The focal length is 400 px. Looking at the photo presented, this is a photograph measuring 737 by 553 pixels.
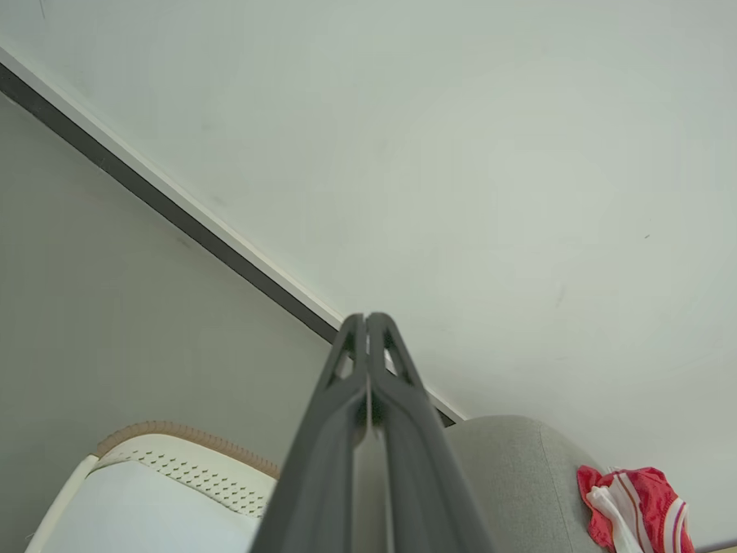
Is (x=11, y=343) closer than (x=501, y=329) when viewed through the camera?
Yes

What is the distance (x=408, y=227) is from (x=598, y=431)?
2.438 feet

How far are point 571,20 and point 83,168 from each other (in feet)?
2.395

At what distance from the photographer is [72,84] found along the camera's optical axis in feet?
1.878

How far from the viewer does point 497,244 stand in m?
0.684

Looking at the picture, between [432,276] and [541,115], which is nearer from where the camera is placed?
[541,115]

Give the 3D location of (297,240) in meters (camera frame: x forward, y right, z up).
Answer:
(0.707, -0.125, 0.064)

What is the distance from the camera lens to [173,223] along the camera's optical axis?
697 mm

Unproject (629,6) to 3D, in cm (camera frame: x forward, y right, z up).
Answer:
(48.0, 31.3, 32.5)

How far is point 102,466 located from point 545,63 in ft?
2.248

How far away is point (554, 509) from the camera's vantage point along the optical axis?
50.3cm

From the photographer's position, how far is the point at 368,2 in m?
0.498

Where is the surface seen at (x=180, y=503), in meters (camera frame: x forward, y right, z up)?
(0.419, -0.208, -0.252)

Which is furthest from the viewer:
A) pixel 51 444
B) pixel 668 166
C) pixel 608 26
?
pixel 668 166

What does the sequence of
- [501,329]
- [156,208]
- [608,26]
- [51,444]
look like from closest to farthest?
[51,444] → [608,26] → [156,208] → [501,329]

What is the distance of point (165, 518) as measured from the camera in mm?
399

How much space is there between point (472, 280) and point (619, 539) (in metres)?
0.428

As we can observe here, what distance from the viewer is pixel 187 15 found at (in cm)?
51.5

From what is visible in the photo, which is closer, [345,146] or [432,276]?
[345,146]

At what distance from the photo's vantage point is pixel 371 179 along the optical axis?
63.2 cm

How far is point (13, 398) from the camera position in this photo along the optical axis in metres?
0.402

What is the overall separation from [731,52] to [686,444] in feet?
2.996

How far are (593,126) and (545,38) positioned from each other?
0.461ft
